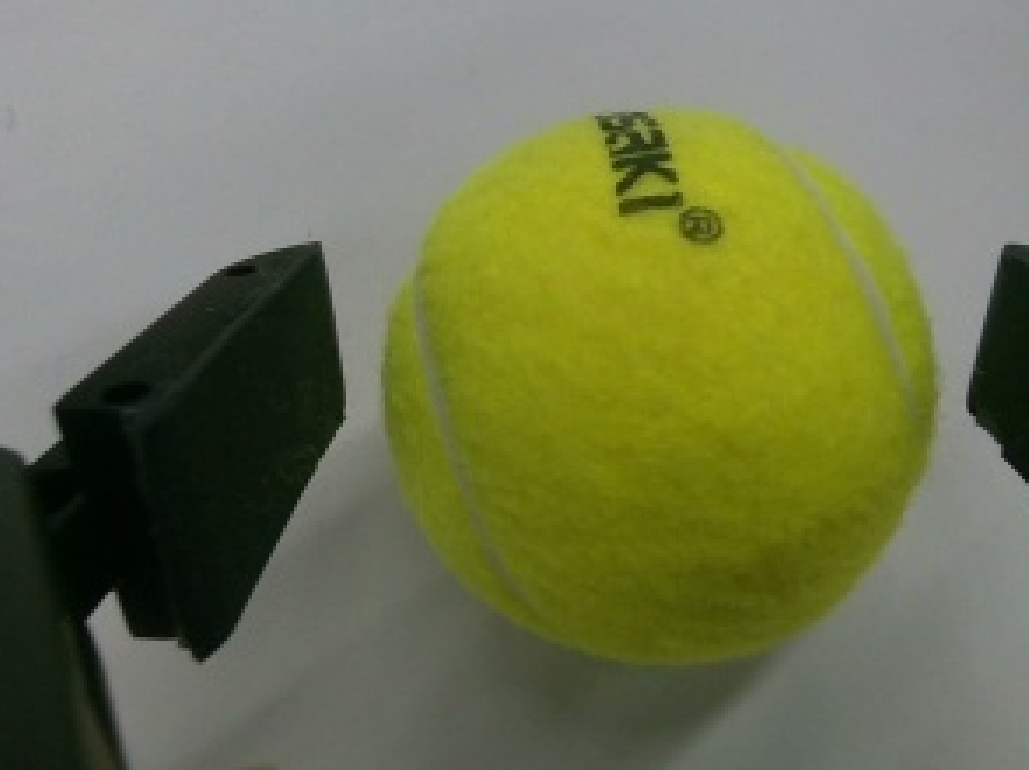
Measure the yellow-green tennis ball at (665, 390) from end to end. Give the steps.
True span ≈ 5.5 cm
Opposite edges: (417, 266), (902, 509)
Span in pixels = √((902 − 417)² + (509 − 266)²) = 542 px
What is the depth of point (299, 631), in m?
0.111
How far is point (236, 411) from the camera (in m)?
0.074
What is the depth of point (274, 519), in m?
0.080
